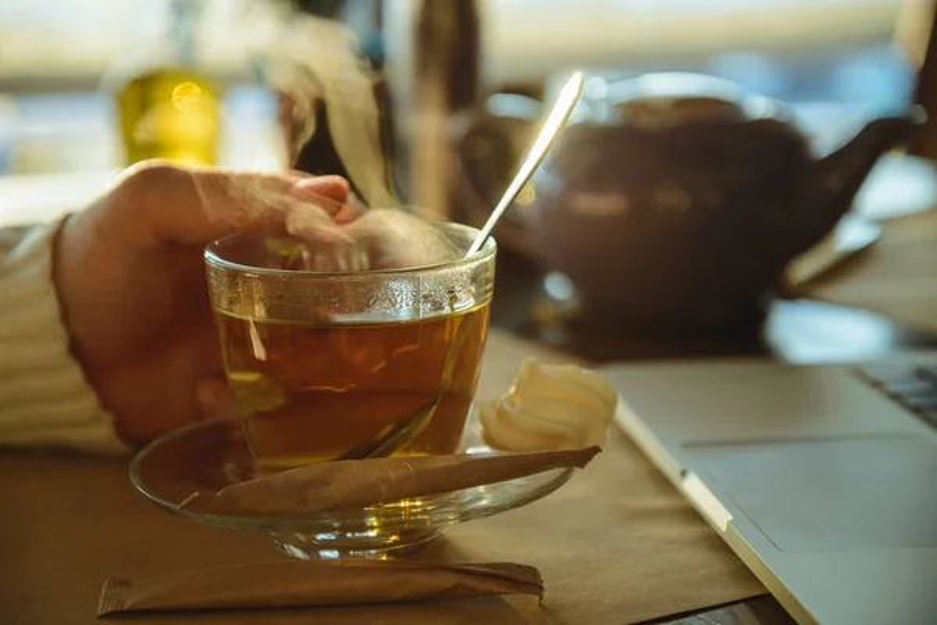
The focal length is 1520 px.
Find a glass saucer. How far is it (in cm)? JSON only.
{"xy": [320, 530], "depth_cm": 44.9}
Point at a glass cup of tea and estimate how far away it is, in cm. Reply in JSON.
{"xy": [349, 349], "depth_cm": 48.3}
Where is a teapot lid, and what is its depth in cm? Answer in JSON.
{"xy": [684, 100], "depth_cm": 73.5}
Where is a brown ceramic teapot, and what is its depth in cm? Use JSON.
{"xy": [673, 192], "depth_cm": 70.2}
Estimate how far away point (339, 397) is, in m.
0.490
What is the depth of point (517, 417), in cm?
50.4
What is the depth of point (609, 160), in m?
0.711
